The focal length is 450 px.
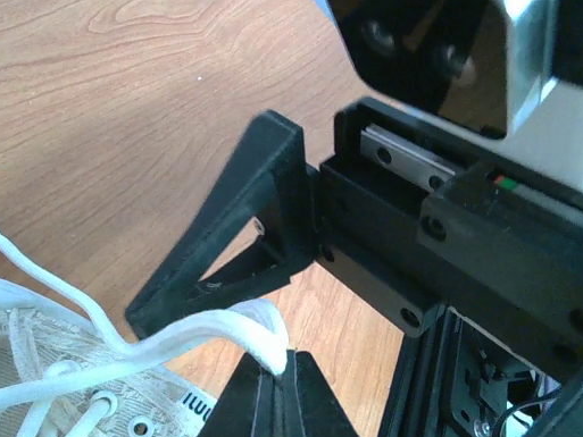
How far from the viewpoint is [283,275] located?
168 mm

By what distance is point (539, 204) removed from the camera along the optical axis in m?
0.106

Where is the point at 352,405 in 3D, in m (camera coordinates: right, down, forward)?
(0.040, 0.122, 0.289)

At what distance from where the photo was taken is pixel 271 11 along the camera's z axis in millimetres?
450

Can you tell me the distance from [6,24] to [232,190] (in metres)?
0.210

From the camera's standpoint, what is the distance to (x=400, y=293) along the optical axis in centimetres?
14.7

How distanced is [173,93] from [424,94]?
24.7 centimetres

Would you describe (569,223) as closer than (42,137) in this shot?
Yes

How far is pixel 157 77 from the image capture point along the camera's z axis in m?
0.302

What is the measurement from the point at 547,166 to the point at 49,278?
0.190 meters

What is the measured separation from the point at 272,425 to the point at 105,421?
100mm

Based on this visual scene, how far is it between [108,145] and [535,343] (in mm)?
229

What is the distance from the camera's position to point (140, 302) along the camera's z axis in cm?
12.2

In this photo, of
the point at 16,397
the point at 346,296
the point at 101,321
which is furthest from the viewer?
the point at 346,296

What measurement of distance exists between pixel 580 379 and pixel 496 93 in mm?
54

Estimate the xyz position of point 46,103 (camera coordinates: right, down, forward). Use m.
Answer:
(-0.135, -0.063, 0.238)

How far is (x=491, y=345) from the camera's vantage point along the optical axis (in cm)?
37.8

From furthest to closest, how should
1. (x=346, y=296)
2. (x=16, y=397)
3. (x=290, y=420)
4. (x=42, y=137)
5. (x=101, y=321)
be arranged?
(x=346, y=296) → (x=42, y=137) → (x=101, y=321) → (x=16, y=397) → (x=290, y=420)

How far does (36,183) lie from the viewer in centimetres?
21.5

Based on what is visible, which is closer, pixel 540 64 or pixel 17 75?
pixel 540 64

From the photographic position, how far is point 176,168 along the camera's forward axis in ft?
0.914

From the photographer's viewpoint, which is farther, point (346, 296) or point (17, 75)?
point (346, 296)

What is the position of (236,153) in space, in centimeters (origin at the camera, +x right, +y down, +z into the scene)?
(-1.7, -2.0, 13.6)
